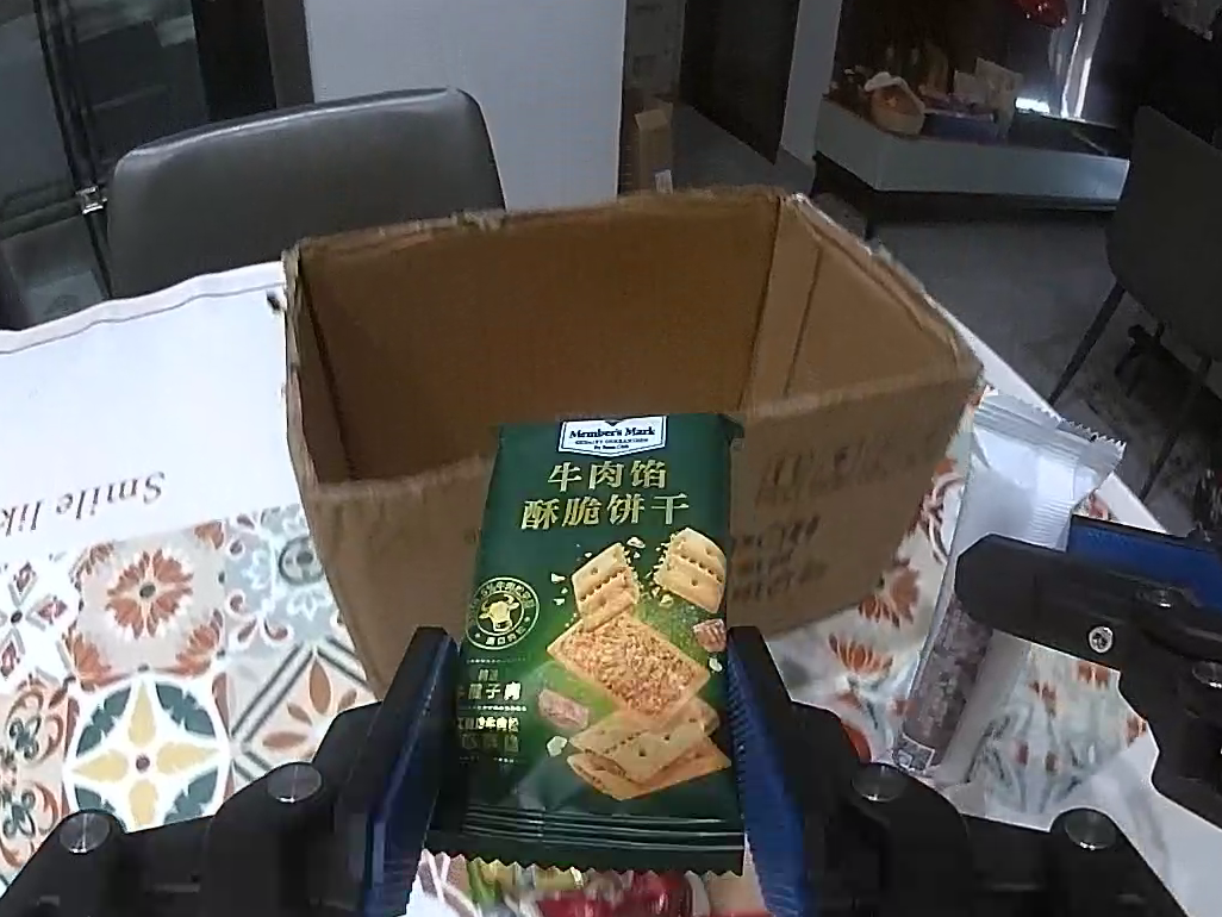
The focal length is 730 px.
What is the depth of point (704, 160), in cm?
270.4
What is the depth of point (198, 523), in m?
0.37
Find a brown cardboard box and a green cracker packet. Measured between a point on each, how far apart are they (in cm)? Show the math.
Brown cardboard box: pixel (742, 304), depth ≈ 36.6 cm
Green cracker packet: pixel (590, 744), depth ≈ 10.5 cm
Offset across the image ≈ 14.8 cm
Depth offset = 36.6 - 10.5 = 26.1 cm
Distance = √(offset across the image² + depth offset²) = √(14.8² + 26.1²) = 30.0 cm
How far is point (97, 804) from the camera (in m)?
0.24
